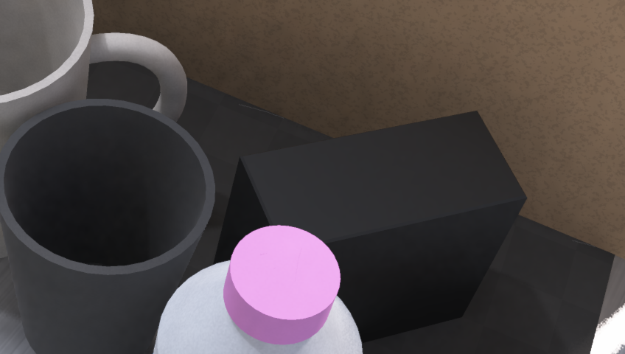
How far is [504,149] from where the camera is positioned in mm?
521

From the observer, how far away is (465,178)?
0.445 m

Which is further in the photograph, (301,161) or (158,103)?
(158,103)

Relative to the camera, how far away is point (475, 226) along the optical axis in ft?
1.471

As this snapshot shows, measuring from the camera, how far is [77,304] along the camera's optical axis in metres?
0.411

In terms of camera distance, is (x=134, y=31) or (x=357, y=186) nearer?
(x=357, y=186)

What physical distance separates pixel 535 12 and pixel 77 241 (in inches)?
7.28

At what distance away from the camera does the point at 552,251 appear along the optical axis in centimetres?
53.7

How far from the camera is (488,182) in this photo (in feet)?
1.463

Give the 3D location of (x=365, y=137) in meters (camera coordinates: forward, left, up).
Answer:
(0.447, -0.018, 0.014)

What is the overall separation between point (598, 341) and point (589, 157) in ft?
0.239

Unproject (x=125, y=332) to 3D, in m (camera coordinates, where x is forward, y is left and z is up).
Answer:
(0.434, 0.062, -0.052)

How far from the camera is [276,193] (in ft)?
1.395

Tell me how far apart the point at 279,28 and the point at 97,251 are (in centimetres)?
11.4

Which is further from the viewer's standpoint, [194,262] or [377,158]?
[194,262]

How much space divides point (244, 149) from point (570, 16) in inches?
5.85

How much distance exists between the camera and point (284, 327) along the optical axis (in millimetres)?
343
